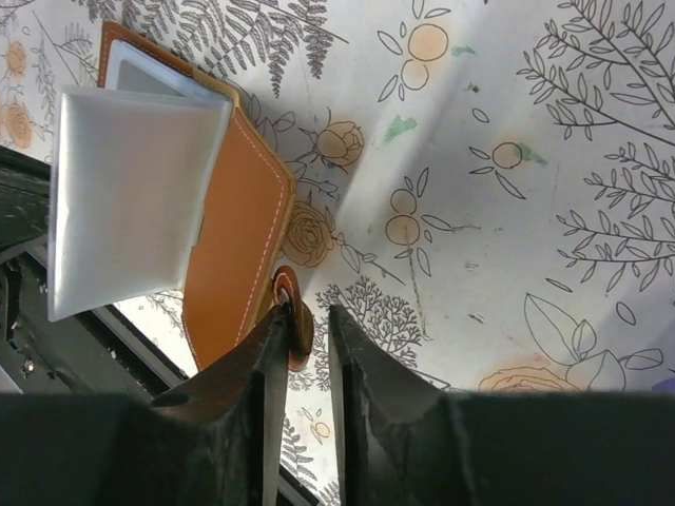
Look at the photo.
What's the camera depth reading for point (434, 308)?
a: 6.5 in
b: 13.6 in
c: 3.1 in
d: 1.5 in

a

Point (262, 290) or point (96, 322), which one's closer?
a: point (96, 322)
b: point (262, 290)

b

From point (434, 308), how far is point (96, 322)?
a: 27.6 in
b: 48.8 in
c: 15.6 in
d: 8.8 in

d

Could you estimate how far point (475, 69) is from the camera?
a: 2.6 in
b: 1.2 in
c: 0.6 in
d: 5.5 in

d

